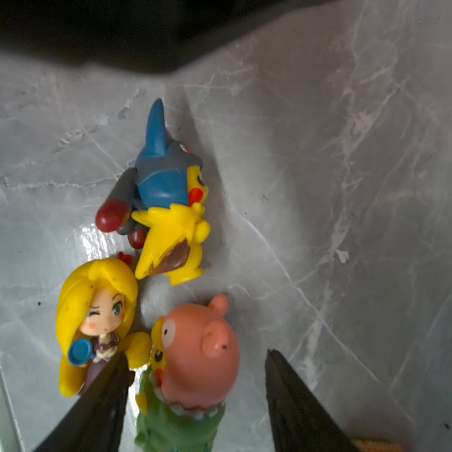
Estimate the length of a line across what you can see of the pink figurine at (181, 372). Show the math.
Real size ≈ 3.5 cm
Edges: (151, 365), (232, 386)
Size in pixels = √((232 - 151)² + (386 - 365)²) = 84 px
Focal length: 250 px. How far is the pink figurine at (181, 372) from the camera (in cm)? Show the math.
Distance from the camera = focal length × real size / size in pixels = 250 × 3.5 / 84 = 10.4 cm
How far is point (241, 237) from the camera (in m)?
0.140
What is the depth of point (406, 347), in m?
0.137
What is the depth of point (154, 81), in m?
0.144
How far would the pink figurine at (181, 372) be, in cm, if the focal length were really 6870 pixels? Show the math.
Distance from the camera = focal length × real size / size in pixels = 6870 × 3.5 / 84 = 286.2 cm
